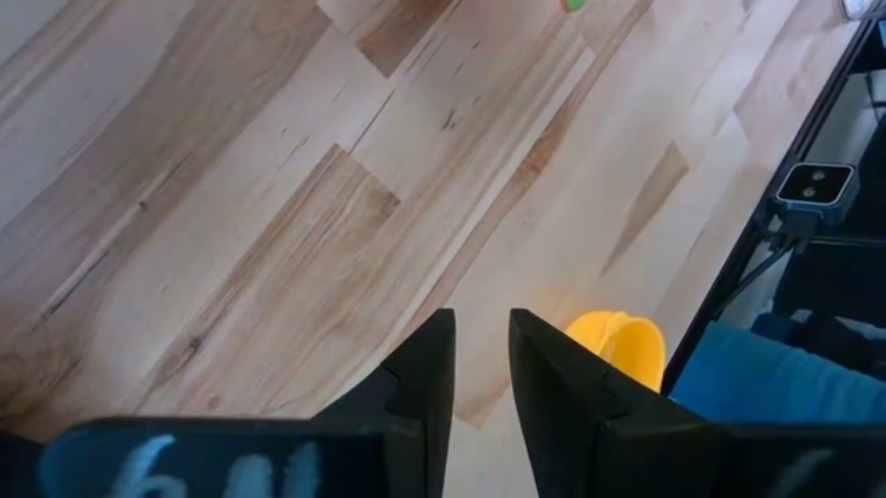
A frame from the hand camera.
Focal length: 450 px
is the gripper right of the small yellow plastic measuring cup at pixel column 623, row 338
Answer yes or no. No
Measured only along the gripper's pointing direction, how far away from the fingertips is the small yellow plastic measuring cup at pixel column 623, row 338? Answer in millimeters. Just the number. 158
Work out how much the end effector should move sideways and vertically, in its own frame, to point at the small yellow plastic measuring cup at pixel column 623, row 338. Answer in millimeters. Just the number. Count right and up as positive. [105, -96]
